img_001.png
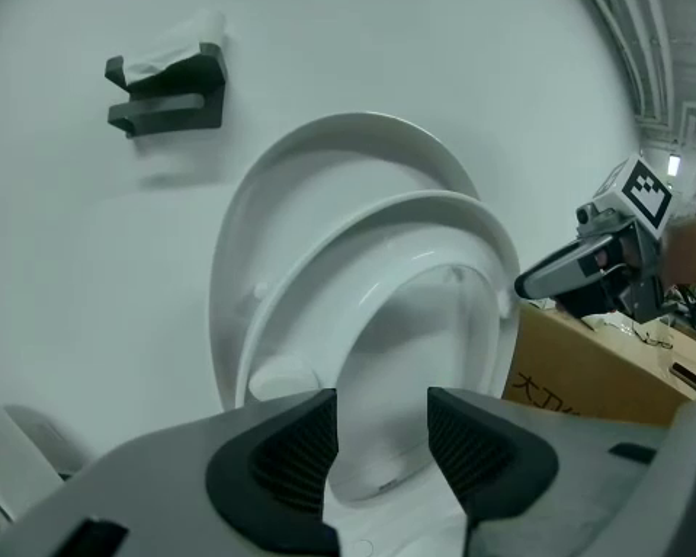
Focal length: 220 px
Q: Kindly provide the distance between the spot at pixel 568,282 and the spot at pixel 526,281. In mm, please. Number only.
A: 42
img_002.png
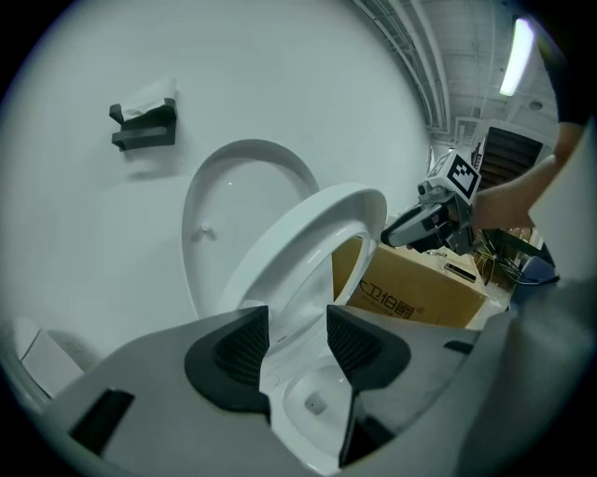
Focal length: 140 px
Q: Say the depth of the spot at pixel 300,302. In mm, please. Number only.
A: 446
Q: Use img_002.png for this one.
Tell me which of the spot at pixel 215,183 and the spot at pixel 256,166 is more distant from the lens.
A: spot at pixel 256,166
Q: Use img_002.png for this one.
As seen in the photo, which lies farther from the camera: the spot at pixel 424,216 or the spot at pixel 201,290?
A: spot at pixel 201,290
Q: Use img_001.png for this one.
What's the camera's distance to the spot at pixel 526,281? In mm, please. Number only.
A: 175
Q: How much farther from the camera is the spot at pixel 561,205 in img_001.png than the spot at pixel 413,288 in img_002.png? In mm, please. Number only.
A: 168
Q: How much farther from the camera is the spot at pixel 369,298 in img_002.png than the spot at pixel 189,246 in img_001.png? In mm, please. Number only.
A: 340
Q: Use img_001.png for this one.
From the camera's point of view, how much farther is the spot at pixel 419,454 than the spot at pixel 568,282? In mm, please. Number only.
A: 169
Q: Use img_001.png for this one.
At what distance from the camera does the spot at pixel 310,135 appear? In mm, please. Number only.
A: 175
